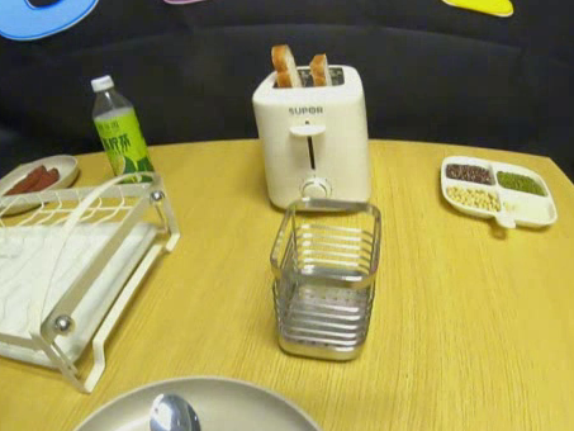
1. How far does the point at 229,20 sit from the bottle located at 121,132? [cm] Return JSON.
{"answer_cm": 35.2}
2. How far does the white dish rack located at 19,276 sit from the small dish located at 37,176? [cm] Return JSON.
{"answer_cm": 34.9}
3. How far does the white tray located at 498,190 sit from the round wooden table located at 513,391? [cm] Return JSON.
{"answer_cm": 30.2}
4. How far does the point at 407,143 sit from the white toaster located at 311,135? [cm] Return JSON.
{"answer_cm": 30.8}
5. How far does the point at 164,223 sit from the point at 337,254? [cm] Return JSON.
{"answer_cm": 21.5}
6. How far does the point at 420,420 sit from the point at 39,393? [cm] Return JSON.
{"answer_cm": 32.5}
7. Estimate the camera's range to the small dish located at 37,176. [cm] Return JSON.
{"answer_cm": 70.0}
